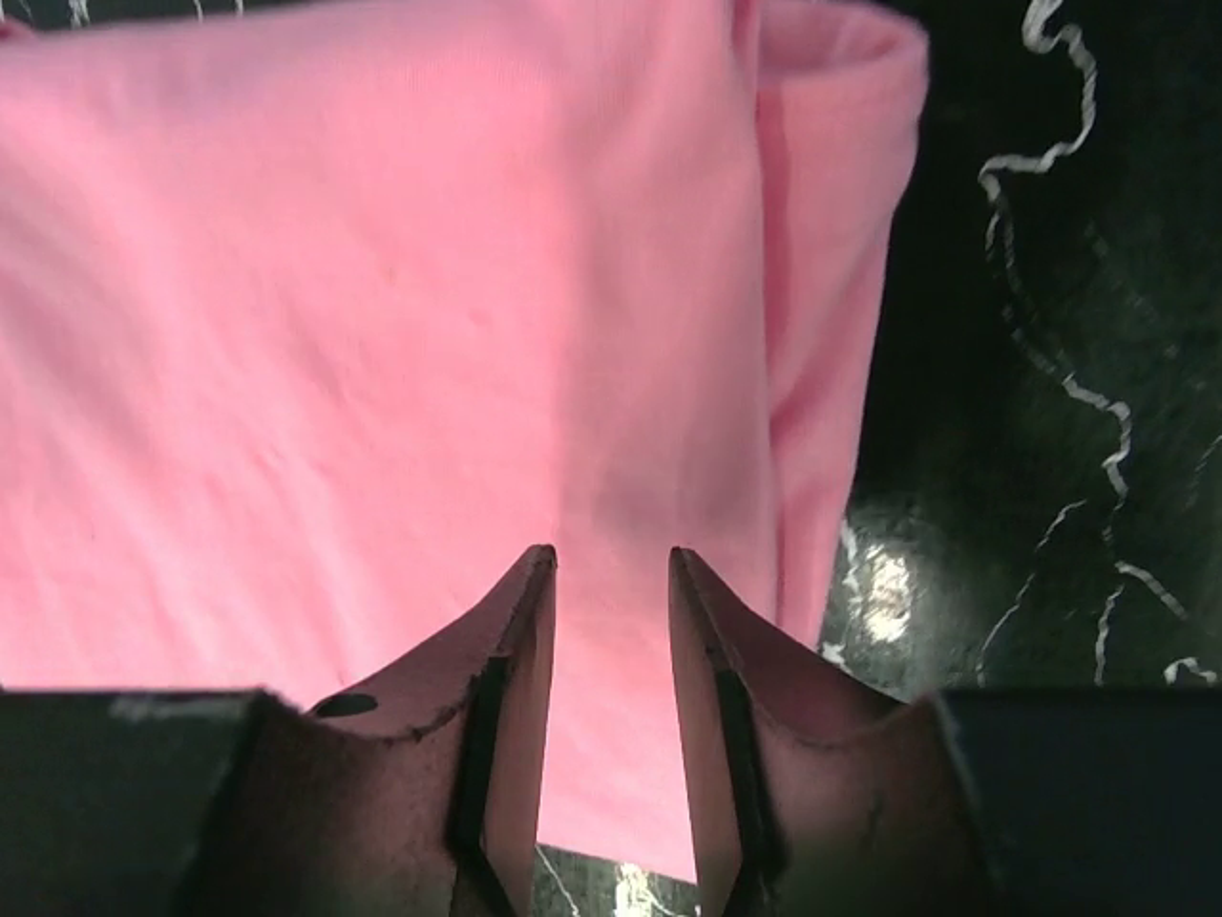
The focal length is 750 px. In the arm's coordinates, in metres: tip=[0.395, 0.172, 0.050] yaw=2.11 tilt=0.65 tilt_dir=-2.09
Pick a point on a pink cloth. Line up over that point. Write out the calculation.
Pink cloth: pixel (392, 295)
Spot straight below the gripper: (632, 538)
Offset right in the image ≈ -0.055 m
Offset up in the image ≈ 0.050 m
Image right, in the arm's axes = (cos(yaw), sin(yaw)) = (cos(2.11), sin(2.11)) = (-0.513, 0.858)
Image up, in the arm's axes = (-sin(yaw), cos(yaw)) = (-0.858, -0.513)
Move = offset right · image right + offset up · image up = -0.055 · (-0.513, 0.858) + 0.050 · (-0.858, -0.513) = (-0.015, -0.073) m
Target = tip + move = (0.395, 0.172) + (-0.015, -0.073) = (0.380, 0.099) m
Distance to move = √((-0.015)² + (-0.073)²) = 0.075 m
Already lined up (within 0.02 m)? 0.075 ≥ 0.02, so no
